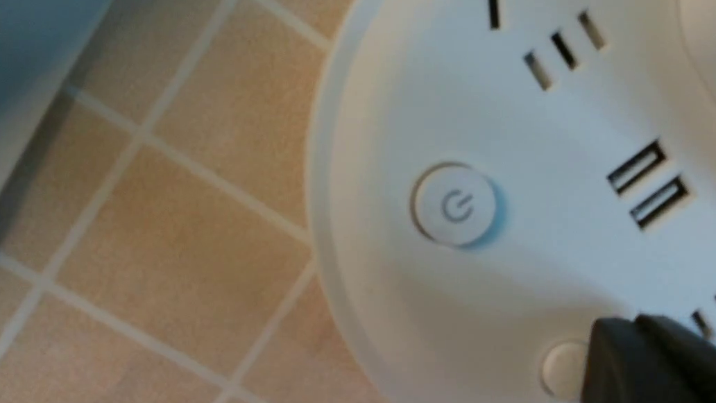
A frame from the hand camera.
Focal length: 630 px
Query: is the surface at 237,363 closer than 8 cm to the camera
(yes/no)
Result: no
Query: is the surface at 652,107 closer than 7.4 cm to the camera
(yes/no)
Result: no
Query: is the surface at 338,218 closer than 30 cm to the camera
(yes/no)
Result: yes
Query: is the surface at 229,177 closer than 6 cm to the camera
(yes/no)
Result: no
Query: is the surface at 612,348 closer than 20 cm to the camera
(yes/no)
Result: yes
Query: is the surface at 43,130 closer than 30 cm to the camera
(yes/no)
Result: yes
